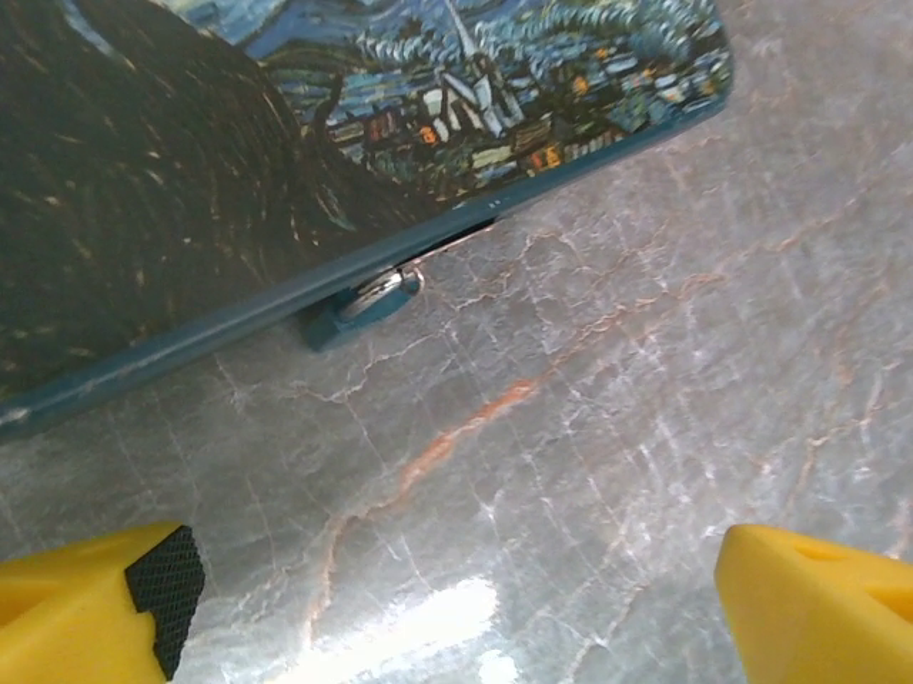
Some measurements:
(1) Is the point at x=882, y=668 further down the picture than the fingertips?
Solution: yes
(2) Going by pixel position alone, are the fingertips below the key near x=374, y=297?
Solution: yes
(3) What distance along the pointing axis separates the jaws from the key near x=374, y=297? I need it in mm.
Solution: 39
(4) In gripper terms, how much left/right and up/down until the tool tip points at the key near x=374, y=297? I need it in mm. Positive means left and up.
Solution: 17, 30
